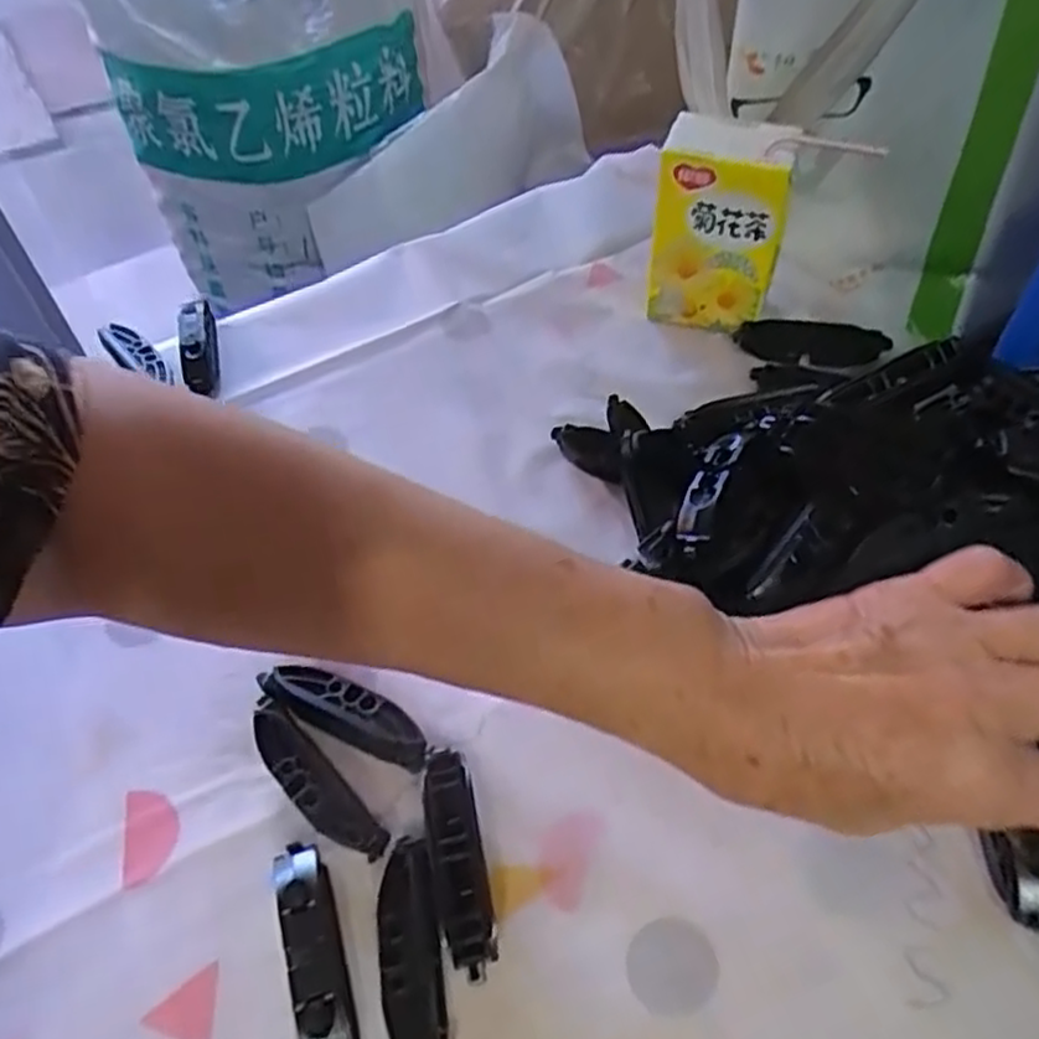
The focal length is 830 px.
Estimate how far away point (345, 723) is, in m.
0.34
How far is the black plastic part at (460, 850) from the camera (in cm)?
30.8
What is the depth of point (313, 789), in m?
0.32
